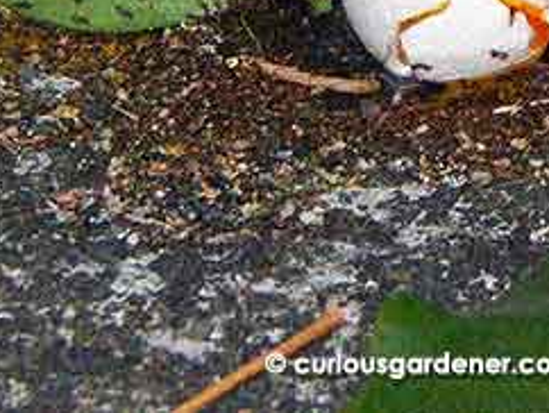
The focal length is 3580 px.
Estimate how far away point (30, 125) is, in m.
0.343
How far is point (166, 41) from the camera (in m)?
0.351
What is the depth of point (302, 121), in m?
0.340
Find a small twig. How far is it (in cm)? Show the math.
Pixel: (316, 78)
Endpoints: (243, 60), (379, 89)
Apparent span = √((379 - 243)² + (89 - 60)²) = 139 px
Physical span ≈ 1.3 cm
Distance from the camera = focal length × physical span / apparent span = 3580 × 1.3 / 139 = 33.5 cm
